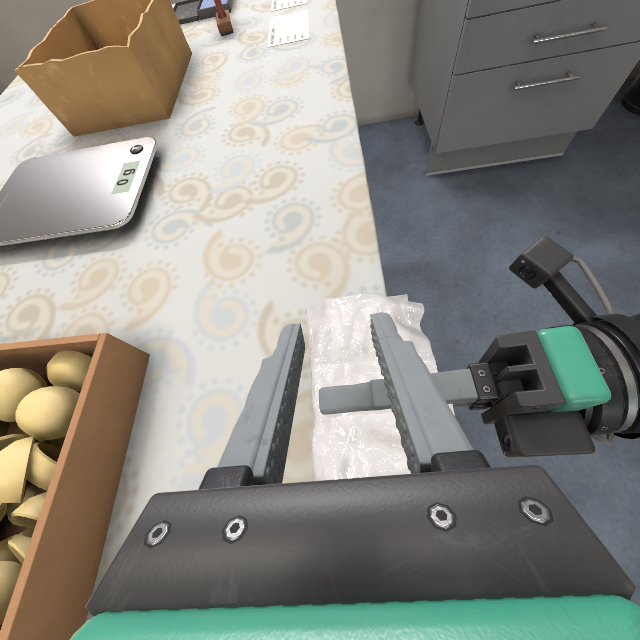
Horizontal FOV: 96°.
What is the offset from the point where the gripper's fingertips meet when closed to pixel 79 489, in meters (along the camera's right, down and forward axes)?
(-0.166, 0.103, 0.017)

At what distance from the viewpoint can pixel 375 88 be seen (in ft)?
4.738

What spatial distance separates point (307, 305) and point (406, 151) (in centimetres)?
152.0

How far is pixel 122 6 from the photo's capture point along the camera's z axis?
48.7cm

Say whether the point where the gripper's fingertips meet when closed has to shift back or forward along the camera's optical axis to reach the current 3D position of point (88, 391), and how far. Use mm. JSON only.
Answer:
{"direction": "forward", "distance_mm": 30}

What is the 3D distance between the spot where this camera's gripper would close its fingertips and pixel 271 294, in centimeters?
12.3

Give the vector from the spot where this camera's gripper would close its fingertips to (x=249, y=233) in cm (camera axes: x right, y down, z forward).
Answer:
(-8.7, -10.2, 14.5)

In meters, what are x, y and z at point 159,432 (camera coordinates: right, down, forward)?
(-0.129, 0.090, 0.229)

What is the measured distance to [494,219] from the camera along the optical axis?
1181 millimetres

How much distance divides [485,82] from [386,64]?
0.617m

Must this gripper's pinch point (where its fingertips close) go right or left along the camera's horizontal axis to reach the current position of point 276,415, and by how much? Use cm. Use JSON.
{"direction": "left", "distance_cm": 2.4}

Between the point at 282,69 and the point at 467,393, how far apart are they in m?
0.566

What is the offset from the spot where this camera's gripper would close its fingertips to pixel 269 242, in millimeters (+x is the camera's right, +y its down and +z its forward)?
(-64, -89, 135)

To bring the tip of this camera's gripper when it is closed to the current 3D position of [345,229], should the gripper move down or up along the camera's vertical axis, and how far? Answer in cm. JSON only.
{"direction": "up", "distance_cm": 10.1}

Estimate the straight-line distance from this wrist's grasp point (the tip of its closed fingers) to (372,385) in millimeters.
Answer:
48

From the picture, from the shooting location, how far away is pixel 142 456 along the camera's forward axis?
0.729ft

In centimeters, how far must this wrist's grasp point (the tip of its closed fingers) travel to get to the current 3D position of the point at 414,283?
100.9

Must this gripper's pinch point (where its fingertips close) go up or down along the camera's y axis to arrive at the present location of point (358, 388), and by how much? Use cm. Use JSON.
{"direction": "down", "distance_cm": 3.9}

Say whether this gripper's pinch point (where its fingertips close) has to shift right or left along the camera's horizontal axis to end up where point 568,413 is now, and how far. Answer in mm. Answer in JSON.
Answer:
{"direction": "right", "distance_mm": 123}

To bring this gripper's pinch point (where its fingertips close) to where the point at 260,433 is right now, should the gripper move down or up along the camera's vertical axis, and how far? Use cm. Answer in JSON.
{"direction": "down", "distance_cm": 2.8}
